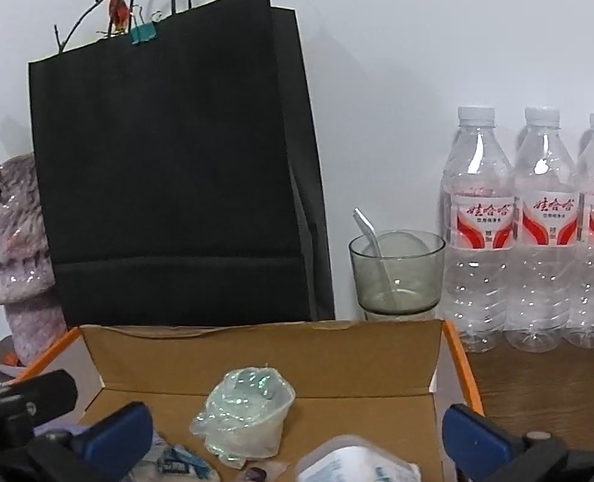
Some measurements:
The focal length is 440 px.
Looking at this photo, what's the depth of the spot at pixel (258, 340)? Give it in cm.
34.4 centimetres
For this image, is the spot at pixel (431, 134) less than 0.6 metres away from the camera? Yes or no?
yes
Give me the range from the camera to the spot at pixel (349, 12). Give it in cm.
37.5 centimetres
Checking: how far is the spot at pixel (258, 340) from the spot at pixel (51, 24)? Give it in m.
0.444 metres
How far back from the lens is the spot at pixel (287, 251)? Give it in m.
0.326 metres
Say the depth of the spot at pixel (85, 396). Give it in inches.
14.3 inches
